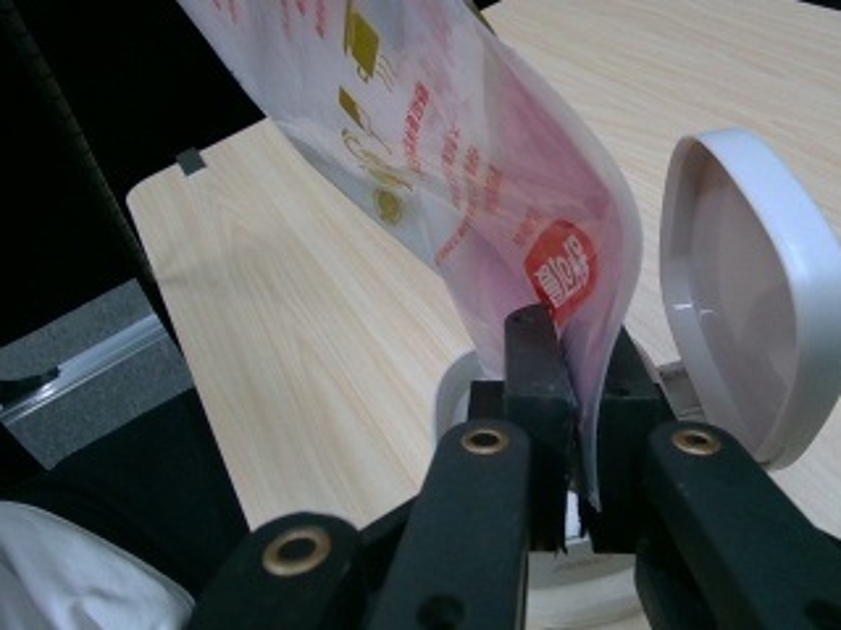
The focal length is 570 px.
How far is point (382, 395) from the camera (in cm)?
32.6
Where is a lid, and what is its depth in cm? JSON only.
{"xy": [752, 387], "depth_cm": 15.3}
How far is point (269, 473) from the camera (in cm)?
30.6
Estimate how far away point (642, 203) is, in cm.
38.7
